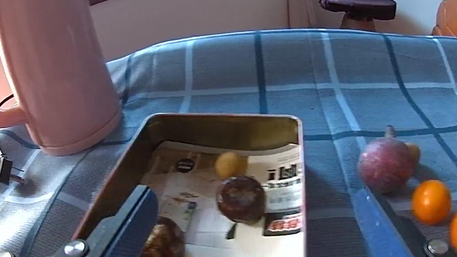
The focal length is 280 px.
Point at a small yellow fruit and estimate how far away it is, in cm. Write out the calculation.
Position in the image: (231, 164)
Edges: (214, 165), (247, 165)
Span in pixels = 247 - 214 = 33 px
Real span ≈ 2.9 cm
Depth = focal length · real span / span in pixels = 280 · 2.9 / 33 = 24.6 cm
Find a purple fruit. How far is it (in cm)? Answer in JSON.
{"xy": [384, 165], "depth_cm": 20.2}
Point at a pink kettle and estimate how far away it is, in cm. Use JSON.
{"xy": [42, 60], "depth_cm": 24.3}
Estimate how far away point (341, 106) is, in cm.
34.5
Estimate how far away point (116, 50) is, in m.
1.068
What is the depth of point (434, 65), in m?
0.385
